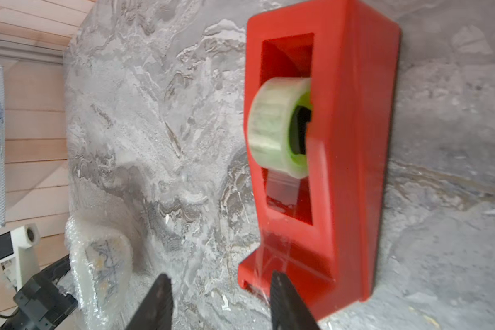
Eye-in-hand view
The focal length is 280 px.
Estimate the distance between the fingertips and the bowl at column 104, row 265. 28.5cm.
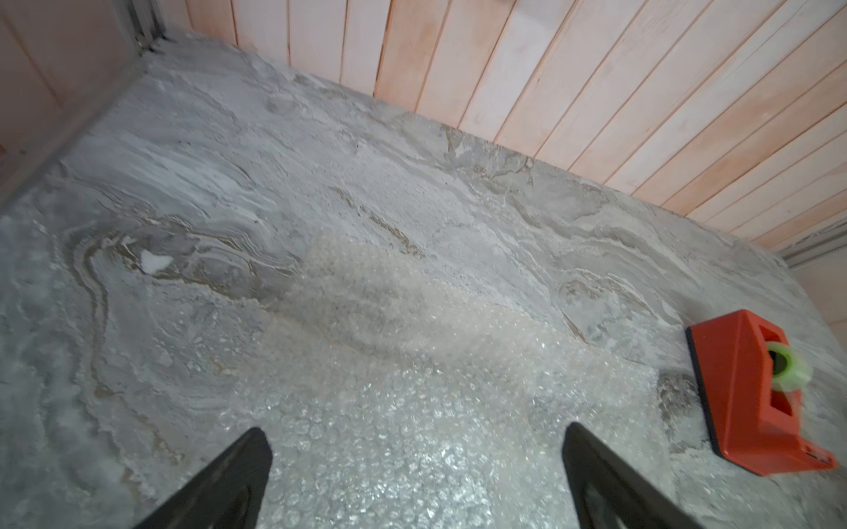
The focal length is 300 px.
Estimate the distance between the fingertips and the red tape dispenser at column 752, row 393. 41.0cm.
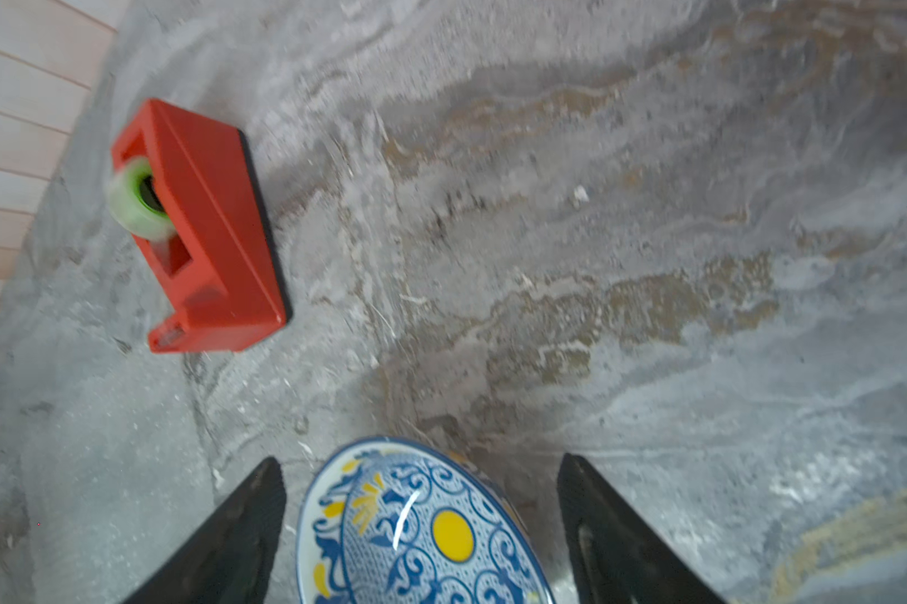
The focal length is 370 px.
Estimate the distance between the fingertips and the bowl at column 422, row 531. 13.0cm.
